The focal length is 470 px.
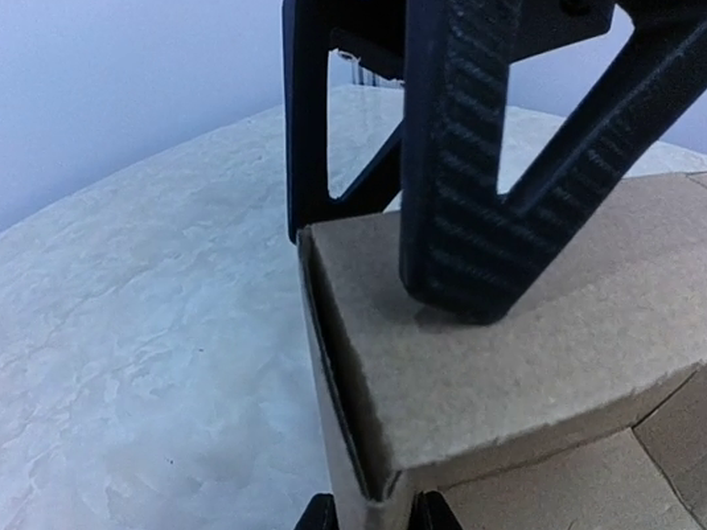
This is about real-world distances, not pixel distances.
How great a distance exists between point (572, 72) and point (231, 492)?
1.854 ft

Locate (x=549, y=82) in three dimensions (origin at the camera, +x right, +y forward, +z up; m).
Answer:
(0.244, 0.522, 0.231)

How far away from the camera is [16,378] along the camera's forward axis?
0.647 feet

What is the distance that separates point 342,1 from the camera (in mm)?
117

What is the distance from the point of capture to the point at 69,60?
1.222 feet

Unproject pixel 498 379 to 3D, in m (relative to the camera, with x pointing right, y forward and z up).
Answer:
(0.021, 0.064, -0.017)

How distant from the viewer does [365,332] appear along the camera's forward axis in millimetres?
72

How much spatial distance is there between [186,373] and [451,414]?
165 millimetres

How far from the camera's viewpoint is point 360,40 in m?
0.121

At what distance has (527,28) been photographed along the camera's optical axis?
107 mm

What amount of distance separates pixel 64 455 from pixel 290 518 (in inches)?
4.09

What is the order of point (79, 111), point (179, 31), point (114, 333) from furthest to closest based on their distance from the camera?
point (179, 31), point (79, 111), point (114, 333)

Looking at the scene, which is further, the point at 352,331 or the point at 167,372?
the point at 167,372

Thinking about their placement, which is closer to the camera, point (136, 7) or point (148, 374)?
point (148, 374)

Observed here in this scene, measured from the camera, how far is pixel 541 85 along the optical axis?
530mm

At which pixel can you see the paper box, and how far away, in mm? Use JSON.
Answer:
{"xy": [582, 358], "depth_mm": 66}

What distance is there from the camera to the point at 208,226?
0.312m

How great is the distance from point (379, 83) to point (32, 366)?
0.630 metres
